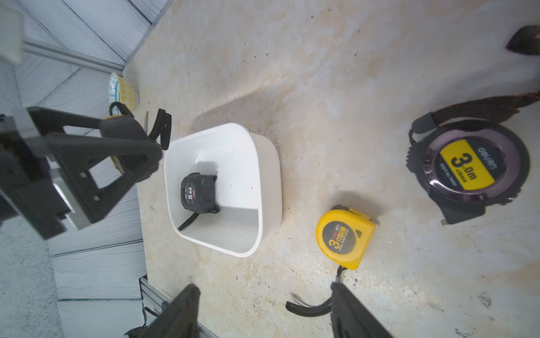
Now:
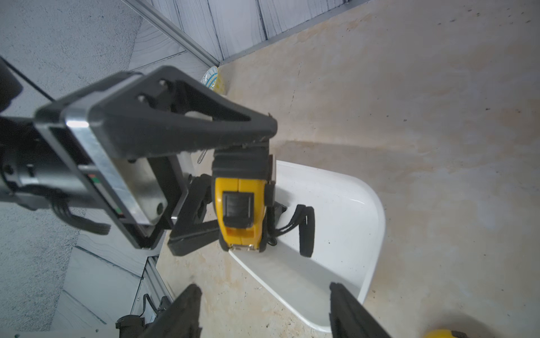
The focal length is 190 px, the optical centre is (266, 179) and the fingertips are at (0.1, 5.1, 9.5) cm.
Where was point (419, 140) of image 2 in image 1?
[280, 67]
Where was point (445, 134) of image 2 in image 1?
[294, 53]
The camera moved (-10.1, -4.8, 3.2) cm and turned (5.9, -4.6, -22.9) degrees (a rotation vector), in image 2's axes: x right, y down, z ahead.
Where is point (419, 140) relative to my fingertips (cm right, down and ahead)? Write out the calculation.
In image 1: (280, 67)
Lens distortion: small
Corrected for the turn = (280, 67) rotated by (-5.9, 4.6, 22.9) degrees = (331, 106)
Shift in x = 331 - 419 = -88 px
Pixels from centre = 331 - 266 = 65 px
Depth = (focal length × move right - pixels from centre × move ahead) / shift = (190 × (-10.1) - 65 × 3.2) / (-88) = (-1919 - 208) / (-88) = -2127 / (-88) = 24.2 cm
Right of the camera ≈ 19.6 cm
Down from the camera ≈ -4.6 cm
Offset = (right, down, depth) - fingertips = (19.6, -4.6, 24.2) - (0.1, 5.1, 9.5) = (19.5, -9.7, 14.7) cm
Is that point where the fingertips would close? no
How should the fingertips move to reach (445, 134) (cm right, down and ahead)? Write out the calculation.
In image 1: (294, 53)
Lens distortion: small
Corrected for the turn = (294, 53) rotated by (-5.9, 4.6, 22.9) degrees = (349, 99)
Shift in x = 349 - 445 = -96 px
Pixels from centre = 349 - 266 = 83 px
Depth = (focal length × move right - pixels from centre × move ahead) / shift = (190 × (-10.1) - 83 × 3.2) / (-96) = (-1919 - 265.6) / (-96) = -2184.6 / (-96) = 22.8 cm
Right of the camera ≈ 21.6 cm
Down from the camera ≈ -5.1 cm
Offset = (right, down, depth) - fingertips = (21.6, -5.1, 22.8) - (0.1, 5.1, 9.5) = (21.5, -10.2, 13.3) cm
Is that point where the fingertips would close? no
